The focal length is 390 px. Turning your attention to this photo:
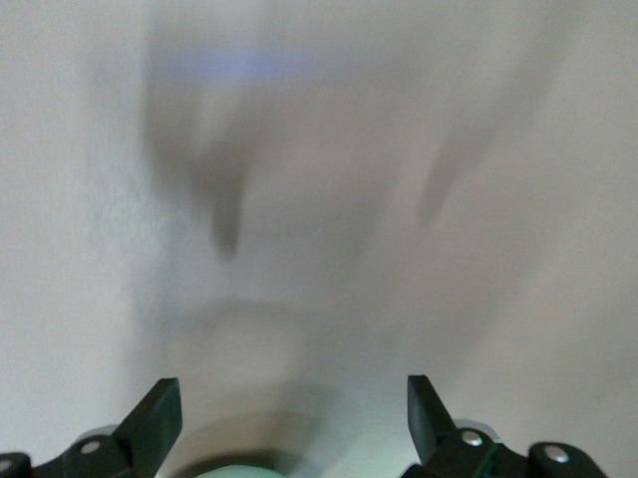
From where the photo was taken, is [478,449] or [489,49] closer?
[478,449]

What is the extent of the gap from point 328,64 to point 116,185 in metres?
0.097

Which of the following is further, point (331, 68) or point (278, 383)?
point (278, 383)

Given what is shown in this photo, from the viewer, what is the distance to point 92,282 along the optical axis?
0.590 feet

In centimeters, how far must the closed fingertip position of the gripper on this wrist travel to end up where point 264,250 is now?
6.1

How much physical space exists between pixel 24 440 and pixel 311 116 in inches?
10.07

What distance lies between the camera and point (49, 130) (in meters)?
0.140

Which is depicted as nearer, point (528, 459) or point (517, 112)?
point (528, 459)

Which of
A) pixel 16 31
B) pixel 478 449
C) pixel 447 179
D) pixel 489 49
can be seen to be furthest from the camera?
pixel 447 179

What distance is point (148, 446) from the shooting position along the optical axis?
121mm

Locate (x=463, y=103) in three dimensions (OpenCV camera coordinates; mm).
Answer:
(58, -56, 157)

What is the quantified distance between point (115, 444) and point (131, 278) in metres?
0.092

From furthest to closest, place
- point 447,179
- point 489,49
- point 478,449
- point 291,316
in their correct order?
point 291,316, point 447,179, point 489,49, point 478,449

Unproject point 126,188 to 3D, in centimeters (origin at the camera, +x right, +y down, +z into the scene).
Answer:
(-8.0, -2.1, 15.7)

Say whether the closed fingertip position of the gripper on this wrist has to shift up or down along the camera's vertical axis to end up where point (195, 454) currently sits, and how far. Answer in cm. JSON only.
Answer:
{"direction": "down", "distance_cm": 8.7}

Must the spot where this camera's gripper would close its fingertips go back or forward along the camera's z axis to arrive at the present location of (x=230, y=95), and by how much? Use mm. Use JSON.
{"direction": "back", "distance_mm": 21}

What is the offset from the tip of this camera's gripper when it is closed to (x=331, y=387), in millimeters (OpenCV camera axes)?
(17, 36, 87)

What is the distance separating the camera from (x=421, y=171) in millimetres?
173

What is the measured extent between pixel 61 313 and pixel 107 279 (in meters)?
0.032

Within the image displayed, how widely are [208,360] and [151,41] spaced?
16.5 cm

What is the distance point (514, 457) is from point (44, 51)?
18.9 centimetres

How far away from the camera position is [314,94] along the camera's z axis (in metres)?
0.147

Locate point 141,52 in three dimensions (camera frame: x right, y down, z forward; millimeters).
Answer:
(-62, -64, 131)

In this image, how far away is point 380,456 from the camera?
0.303 m

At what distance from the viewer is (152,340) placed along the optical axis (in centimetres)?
20.5

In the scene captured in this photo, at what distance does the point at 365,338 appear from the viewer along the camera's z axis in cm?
23.1

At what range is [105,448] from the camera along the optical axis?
0.102m
